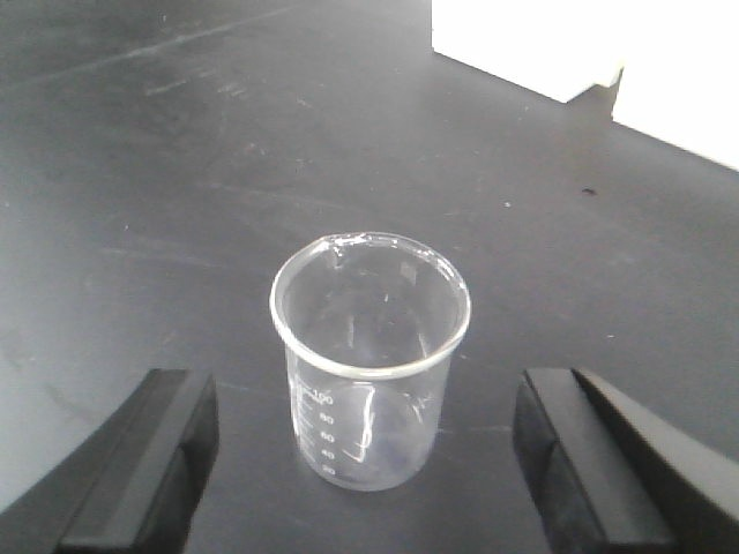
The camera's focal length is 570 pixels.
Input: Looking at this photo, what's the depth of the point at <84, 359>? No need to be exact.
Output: Roughly 24 cm from the viewpoint.
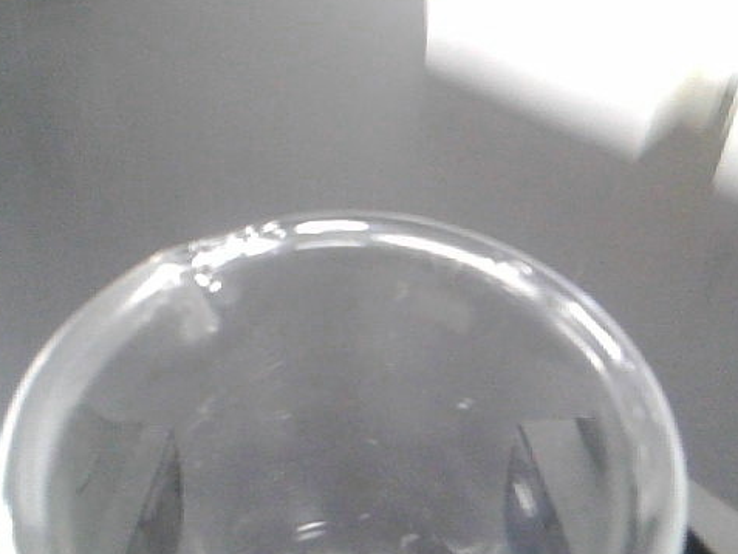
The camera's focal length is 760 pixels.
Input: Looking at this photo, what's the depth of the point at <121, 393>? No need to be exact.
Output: Roughly 9 cm from the viewpoint.
